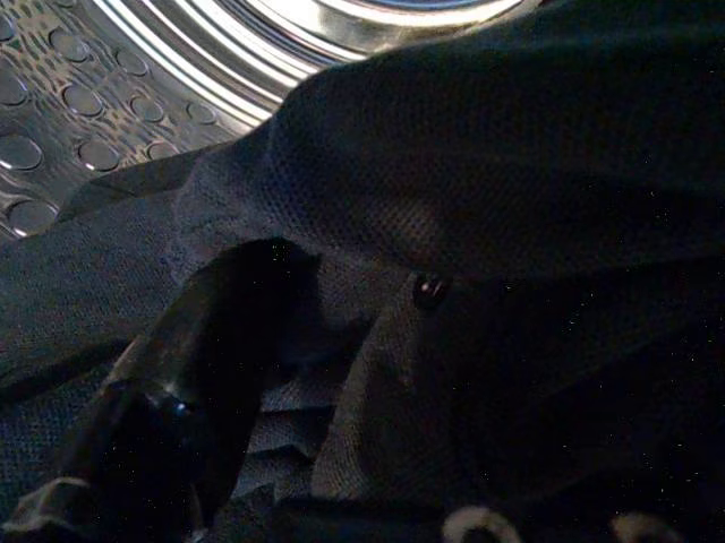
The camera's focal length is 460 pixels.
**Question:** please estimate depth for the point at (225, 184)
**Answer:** Maybe 6.9 cm.

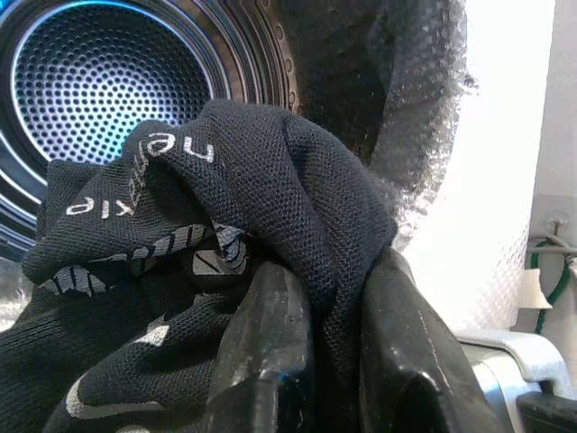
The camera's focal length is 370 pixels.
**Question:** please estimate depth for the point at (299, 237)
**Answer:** Maybe 7.4 cm.

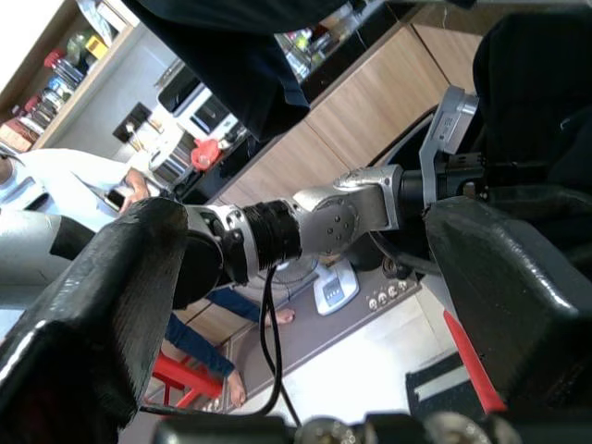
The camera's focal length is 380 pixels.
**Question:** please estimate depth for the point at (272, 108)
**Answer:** Maybe 57.0 cm.

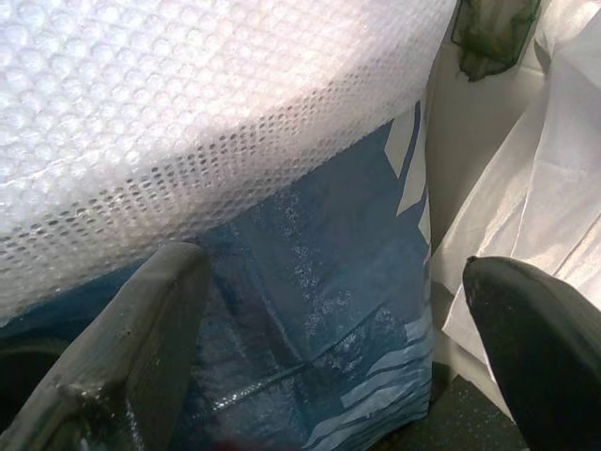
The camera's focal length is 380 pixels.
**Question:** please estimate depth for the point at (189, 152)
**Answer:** Maybe 22.3 cm.

